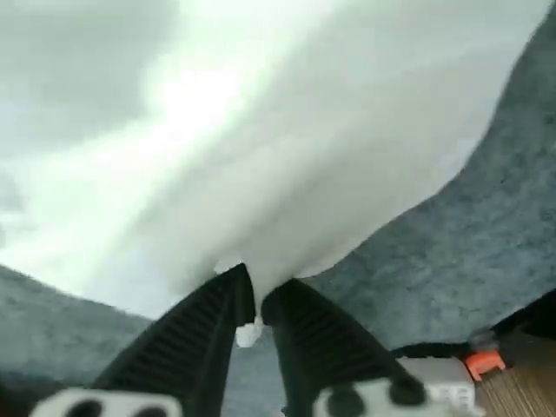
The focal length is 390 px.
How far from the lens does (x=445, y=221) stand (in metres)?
0.15

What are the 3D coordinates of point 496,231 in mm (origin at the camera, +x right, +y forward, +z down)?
(87, 155, 9)

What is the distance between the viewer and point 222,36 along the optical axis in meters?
0.09

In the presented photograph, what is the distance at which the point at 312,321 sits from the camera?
10.2 cm

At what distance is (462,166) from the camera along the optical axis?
13.0 centimetres

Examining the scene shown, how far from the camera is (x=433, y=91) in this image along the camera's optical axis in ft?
0.35

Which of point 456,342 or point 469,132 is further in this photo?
point 456,342

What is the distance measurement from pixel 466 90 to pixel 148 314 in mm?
128

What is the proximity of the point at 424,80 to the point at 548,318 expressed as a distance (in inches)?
6.26

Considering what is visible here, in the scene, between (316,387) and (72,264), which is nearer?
(316,387)

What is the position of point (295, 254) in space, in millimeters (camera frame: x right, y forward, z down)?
(7, 136, 16)

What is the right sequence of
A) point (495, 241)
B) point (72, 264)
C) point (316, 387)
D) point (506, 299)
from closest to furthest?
point (316, 387)
point (72, 264)
point (495, 241)
point (506, 299)

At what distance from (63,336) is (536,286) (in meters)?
0.21

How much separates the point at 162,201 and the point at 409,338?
0.14 meters

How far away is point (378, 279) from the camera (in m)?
0.17

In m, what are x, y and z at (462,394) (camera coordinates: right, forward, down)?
(0.096, 0.204, 0.096)

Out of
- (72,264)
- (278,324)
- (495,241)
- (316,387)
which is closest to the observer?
(316,387)

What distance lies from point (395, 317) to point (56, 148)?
154 mm

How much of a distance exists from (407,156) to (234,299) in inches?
2.64

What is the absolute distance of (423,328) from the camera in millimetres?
193

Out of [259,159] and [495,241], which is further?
[495,241]

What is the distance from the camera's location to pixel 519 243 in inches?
6.35

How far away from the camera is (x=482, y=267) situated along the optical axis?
0.17 m
